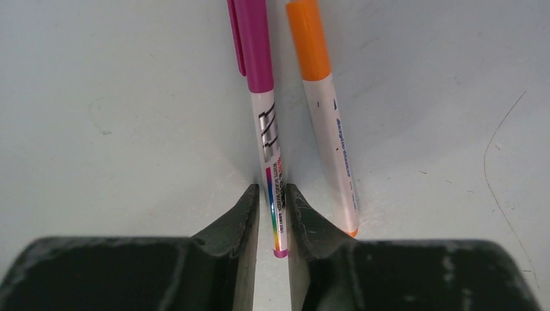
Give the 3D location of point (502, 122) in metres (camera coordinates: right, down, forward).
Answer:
(0.113, -0.017, 0.138)

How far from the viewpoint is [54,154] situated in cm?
13.8

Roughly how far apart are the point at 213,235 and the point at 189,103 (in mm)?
70

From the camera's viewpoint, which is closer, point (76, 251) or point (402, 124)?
point (76, 251)

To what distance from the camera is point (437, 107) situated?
0.133 meters

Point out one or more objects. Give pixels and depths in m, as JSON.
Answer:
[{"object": "magenta pen cap", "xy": [251, 45], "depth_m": 0.106}, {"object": "orange cap", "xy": [310, 39], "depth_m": 0.107}]

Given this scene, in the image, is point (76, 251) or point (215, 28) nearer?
point (76, 251)

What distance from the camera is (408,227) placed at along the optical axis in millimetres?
170

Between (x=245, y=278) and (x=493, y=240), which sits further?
(x=493, y=240)

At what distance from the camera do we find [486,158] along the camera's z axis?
0.485 feet

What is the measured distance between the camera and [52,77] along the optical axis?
4.72 inches

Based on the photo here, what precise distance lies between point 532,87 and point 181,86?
0.534 ft

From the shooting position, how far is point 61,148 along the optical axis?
136mm

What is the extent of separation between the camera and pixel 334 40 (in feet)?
0.383

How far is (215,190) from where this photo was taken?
0.497ft

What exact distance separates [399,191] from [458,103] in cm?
5.4

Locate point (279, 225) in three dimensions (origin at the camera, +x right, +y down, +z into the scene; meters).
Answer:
(0.002, 0.038, 0.152)

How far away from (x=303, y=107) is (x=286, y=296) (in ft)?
0.464
